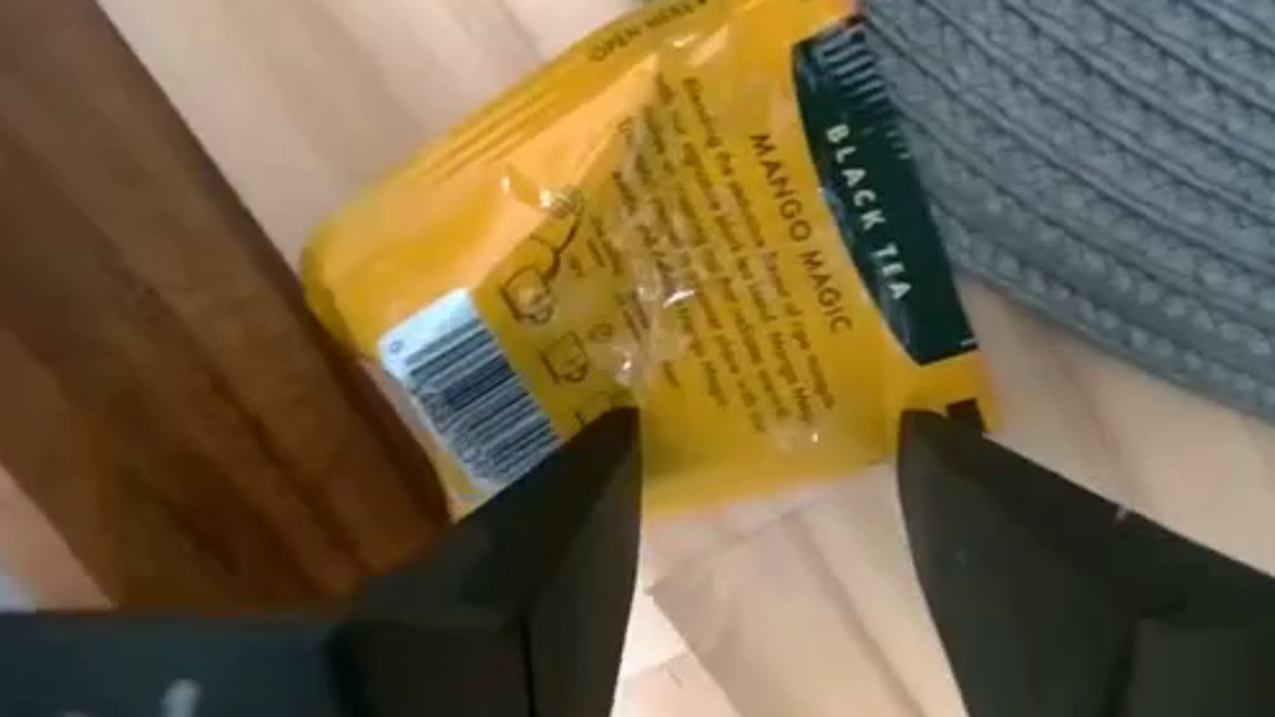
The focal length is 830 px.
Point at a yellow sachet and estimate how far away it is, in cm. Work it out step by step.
Pixel: (651, 245)
Endpoints: (377, 361), (910, 166)
Span in pixels = sqrt((910 - 377)^2 + (361 - 166)^2) = 568 px
Physical span ≈ 6.4 cm
Depth = focal length * physical span / span in pixels = 830 * 6.4 / 568 = 9.4 cm
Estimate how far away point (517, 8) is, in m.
0.10
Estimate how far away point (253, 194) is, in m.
0.11
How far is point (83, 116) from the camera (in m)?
0.10
